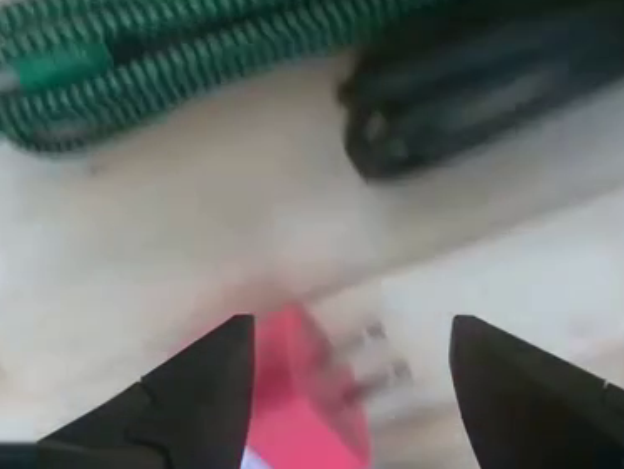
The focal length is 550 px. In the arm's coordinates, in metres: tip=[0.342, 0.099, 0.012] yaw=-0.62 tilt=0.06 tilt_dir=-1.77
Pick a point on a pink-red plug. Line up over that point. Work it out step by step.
Pink-red plug: pixel (305, 414)
Spot straight below the gripper: (344, 279)
Offset right in the picture ≈ -0.010 m
Offset up in the picture ≈ -0.015 m
Picture right, in the arm's axes = (cos(yaw), sin(yaw)) = (cos(-0.62), sin(-0.62)) = (0.814, -0.581)
Picture up, in the arm's axes = (-sin(yaw), cos(yaw)) = (0.581, 0.814)
Move = offset right × picture right + offset up × picture up = -0.010 × (0.814, -0.581) + (-0.015) × (0.581, 0.814) = (-0.017, -0.006) m
Target = tip + move = (0.342, 0.099) + (-0.017, -0.006) = (0.325, 0.093) m
Distance to move = √((-0.017)² + (-0.006)²) = 0.018 m
Already lined up (within 0.02 m)? 0.018 < 0.02, so yes
